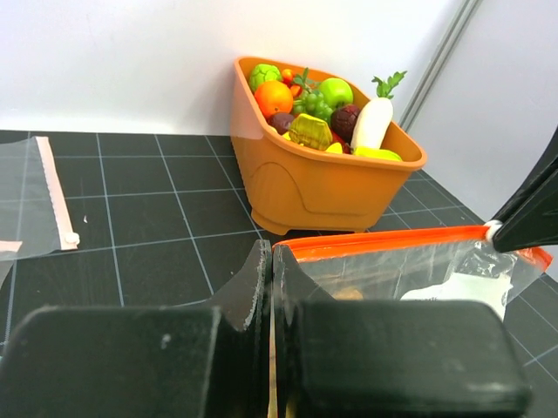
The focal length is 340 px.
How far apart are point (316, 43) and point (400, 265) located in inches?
25.89

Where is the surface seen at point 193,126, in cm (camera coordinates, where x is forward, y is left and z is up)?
(72.9, 18.5, 18.0)

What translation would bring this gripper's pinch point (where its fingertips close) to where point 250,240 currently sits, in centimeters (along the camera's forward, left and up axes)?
(37.2, 4.1, -2.7)

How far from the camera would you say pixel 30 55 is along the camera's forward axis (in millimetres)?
535

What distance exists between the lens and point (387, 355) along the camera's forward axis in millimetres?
31

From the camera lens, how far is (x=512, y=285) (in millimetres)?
255

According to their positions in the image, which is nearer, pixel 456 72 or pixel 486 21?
pixel 486 21

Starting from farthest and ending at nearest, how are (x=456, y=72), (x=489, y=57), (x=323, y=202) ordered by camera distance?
(x=456, y=72) > (x=489, y=57) > (x=323, y=202)

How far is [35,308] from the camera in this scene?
0.356 metres

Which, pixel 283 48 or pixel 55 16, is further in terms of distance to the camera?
pixel 283 48

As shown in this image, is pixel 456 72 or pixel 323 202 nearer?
pixel 323 202

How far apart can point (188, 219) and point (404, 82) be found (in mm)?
716

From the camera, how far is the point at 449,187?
0.906 metres

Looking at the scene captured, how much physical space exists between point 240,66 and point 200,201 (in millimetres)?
289

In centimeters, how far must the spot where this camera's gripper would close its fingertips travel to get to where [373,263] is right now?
7.3

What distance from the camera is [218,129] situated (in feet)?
2.504

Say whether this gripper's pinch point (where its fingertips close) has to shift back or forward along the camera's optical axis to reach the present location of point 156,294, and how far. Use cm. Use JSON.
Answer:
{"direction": "forward", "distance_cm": 25.6}

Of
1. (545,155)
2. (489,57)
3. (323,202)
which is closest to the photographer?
(545,155)

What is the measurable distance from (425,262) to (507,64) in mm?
780

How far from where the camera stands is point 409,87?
0.936m

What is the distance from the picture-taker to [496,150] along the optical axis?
2.616 ft

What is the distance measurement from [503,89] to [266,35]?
0.553m

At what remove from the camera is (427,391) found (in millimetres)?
29

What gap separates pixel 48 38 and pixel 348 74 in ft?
1.990

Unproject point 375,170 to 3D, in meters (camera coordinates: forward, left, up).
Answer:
(0.478, -0.134, 0.057)

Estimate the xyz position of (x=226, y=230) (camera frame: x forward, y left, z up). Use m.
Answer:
(0.524, 0.082, -0.030)

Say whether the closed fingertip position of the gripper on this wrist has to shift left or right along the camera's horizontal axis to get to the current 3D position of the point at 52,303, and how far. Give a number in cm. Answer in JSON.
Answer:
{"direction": "left", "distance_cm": 24.0}
